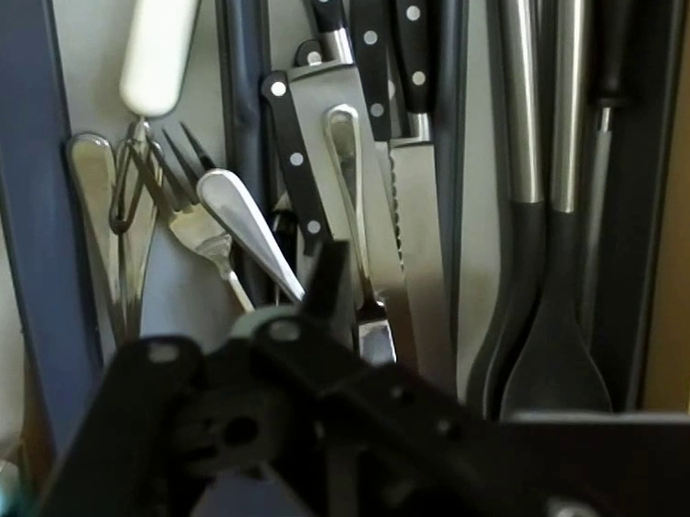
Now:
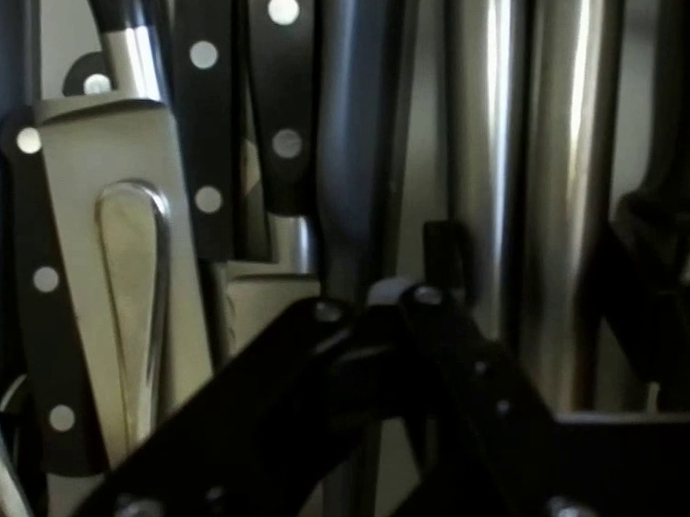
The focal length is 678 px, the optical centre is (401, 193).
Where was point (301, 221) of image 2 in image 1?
[425, 115]
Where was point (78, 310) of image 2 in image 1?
[315, 173]
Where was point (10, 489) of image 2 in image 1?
[287, 270]
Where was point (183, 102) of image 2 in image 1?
[360, 61]
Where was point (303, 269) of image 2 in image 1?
[427, 138]
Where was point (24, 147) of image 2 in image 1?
[275, 92]
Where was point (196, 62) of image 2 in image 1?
[366, 41]
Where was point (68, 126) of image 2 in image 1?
[305, 81]
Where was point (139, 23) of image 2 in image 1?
[340, 26]
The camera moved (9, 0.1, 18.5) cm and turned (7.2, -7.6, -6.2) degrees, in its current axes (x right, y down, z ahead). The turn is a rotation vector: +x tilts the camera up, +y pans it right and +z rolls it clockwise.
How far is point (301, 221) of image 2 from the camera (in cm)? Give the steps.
In image 1: (425, 115)
Lens distortion: small
With the camera's turn undone = (425, 115) rotated by (-7.2, 7.6, 6.2) degrees = (519, 208)
Shift in x = 519 − 301 = 218 px
Pixels from centre = 519 − 401 = 118 px
Depth = (focal length × move right − pixels from centre × move ahead) / shift = (678 × 9 − 118 × 18.5) / 218 = (6102 − 2183) / 218 = 3919 / 218 = 18.0 cm
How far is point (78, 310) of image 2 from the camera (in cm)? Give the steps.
In image 1: (315, 173)
Lens distortion: small
With the camera's turn undone = (315, 173) rotated by (-7.2, 7.6, 6.2) degrees = (403, 254)
Shift in x = 403 − 78 = 325 px
Pixels from centre = 403 − 401 = 2 px
Depth = (focal length × move right − pixels from centre × move ahead) / shift = (678 × 9 − 2 × 18.5) / 325 = (6102 − 37) / 325 = 6065 / 325 = 18.7 cm
